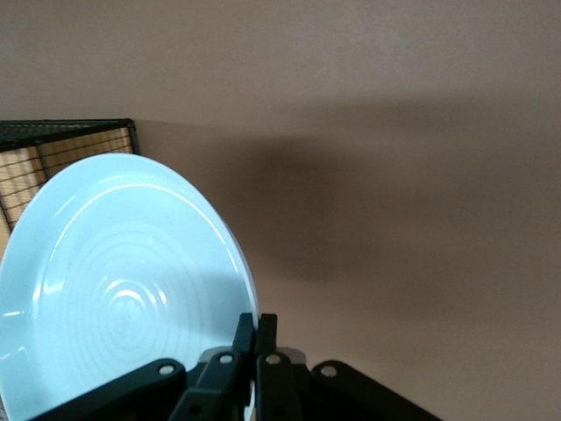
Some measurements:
Depth of point 138,149 from the viewer? Answer: 0.472 metres.
delta depth point 124,118 vs point 7,179? Answer: 0.143 metres.
Depth to point 194,330, please. Answer: 0.188 metres.
depth from camera for point 539,305 Answer: 0.411 metres.
